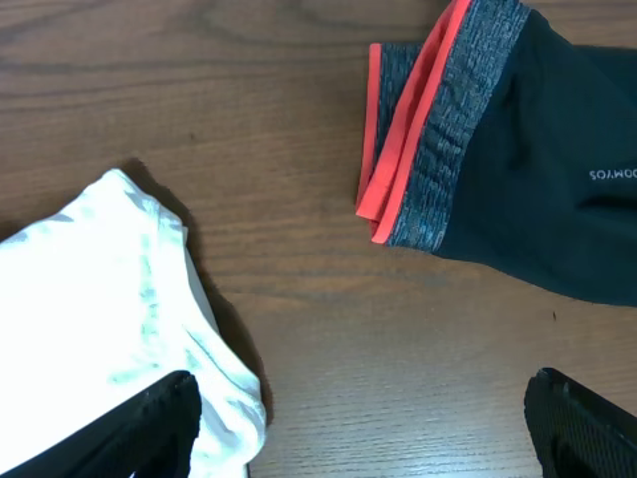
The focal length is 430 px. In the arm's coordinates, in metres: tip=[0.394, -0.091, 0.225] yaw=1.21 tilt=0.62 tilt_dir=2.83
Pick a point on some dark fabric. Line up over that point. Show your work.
Dark fabric: at (619, 203)
Spot straight below the gripper: (371, 333)
Error right in the image: about 0.180 m
Error up in the image: about 0.096 m
Image right, in the arm's axes = (cos(yaw), sin(yaw)) = (cos(1.21), sin(1.21)) = (0.353, 0.936)
Image up, in the arm's axes = (-sin(yaw), cos(yaw)) = (-0.936, 0.353)
Move = error right * image right + error up * image up = 0.180 * (0.353, 0.936) + 0.096 * (-0.936, 0.353) = (-0.026, 0.202) m
New position = tip + move = (0.394, -0.091) + (-0.026, 0.202) = (0.368, 0.111) m
Length of the move = sqrt((-0.026)^2 + 0.202^2) = 0.204 m
Already lined up (within 0.02 m)? 0.204 >= 0.02, so no
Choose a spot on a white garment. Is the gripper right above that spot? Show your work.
White garment: at (73, 312)
Spot straight below the gripper: (371, 333)
Error right in the image: about -0.196 m
Error up in the image: about 0.013 m
Image right, in the arm's axes = (cos(yaw), sin(yaw)) = (cos(1.21), sin(1.21)) = (0.353, 0.936)
Image up, in the arm's axes = (-sin(yaw), cos(yaw)) = (-0.936, 0.353)
Move = error right * image right + error up * image up = -0.196 * (0.353, 0.936) + 0.013 * (-0.936, 0.353) = (-0.081, -0.179) m
New position = tip + move = (0.394, -0.091) + (-0.081, -0.179) = (0.313, -0.270) m
Length of the move = sqrt((-0.081)^2 + (-0.179)^2) = 0.196 m
Lined up (within 0.02 m)? 0.196 >= 0.02, so no
